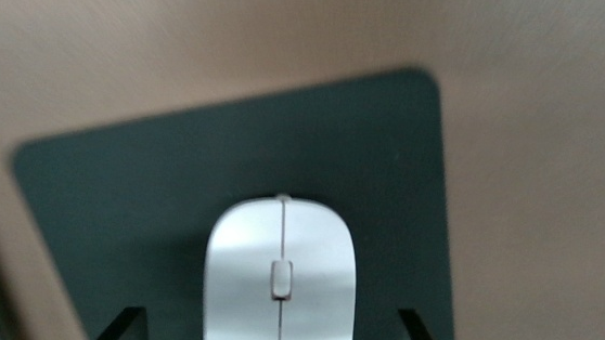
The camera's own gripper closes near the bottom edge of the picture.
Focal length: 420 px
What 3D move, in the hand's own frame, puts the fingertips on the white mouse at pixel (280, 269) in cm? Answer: Right 0.4 cm, up 2.7 cm and back 0.3 cm
